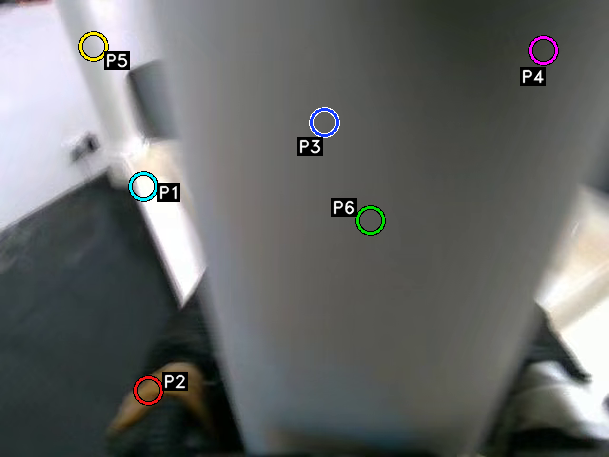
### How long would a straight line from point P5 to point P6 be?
Approx. 46.4 centimetres

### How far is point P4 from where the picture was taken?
Approx. 3.3 centimetres

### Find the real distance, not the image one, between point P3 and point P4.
Approx. 2.0 centimetres

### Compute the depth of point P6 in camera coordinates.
Approx. 4.2 centimetres

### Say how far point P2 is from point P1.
Approx. 35.3 centimetres

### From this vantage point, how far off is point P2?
Approx. 6.2 centimetres

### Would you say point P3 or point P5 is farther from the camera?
Point P5

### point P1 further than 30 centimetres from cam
Yes

